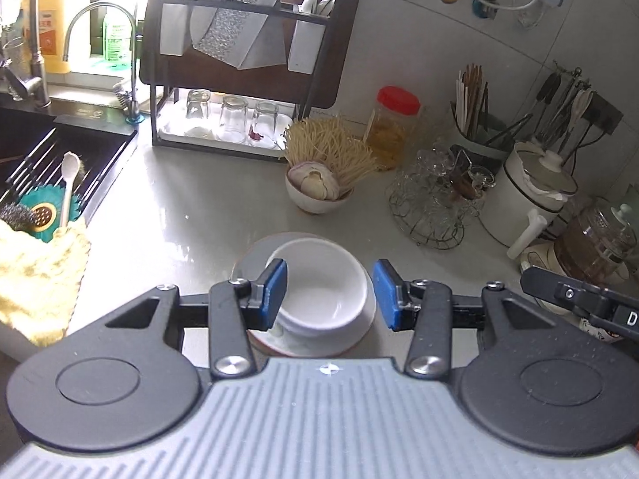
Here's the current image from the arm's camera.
farther object (the red-lidded jar @ (392, 123) | the white bowl @ (328, 288)):
The red-lidded jar
the red-lidded jar @ (392, 123) width:
91 mm
the red-lidded jar @ (392, 123) span:
167 mm
